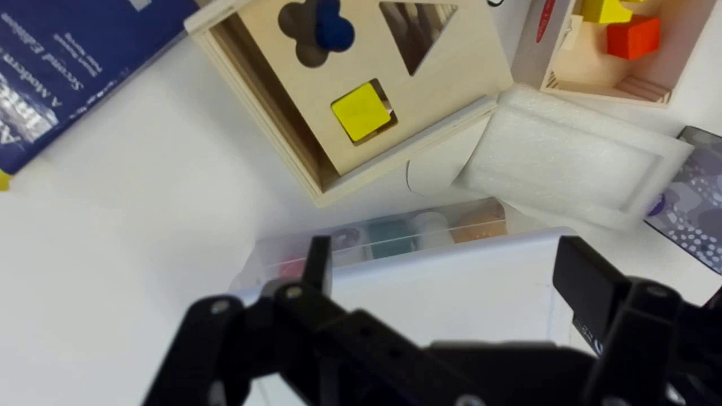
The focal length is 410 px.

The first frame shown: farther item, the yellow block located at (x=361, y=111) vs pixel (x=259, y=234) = pixel (x=259, y=234)
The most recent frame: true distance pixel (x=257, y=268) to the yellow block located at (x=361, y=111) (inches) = 9
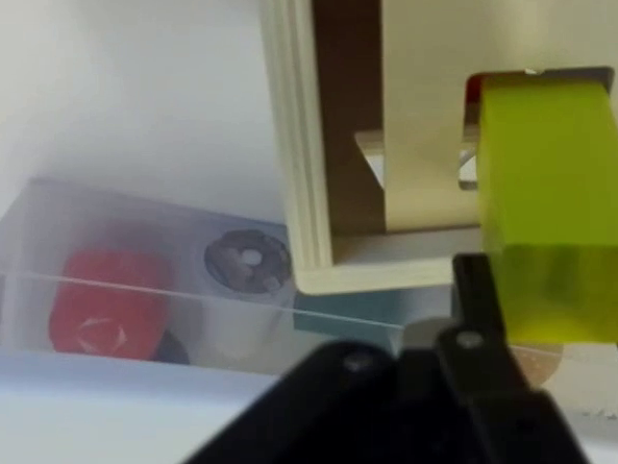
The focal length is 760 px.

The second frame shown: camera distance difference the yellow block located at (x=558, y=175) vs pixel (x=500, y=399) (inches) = 2
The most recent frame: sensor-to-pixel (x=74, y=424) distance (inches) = 11
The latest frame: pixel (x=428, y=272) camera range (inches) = 8
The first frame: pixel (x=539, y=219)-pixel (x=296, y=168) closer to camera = pixel (x=296, y=168)
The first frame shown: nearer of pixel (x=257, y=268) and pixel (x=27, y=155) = pixel (x=27, y=155)
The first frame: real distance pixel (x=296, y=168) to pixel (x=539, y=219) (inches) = 13
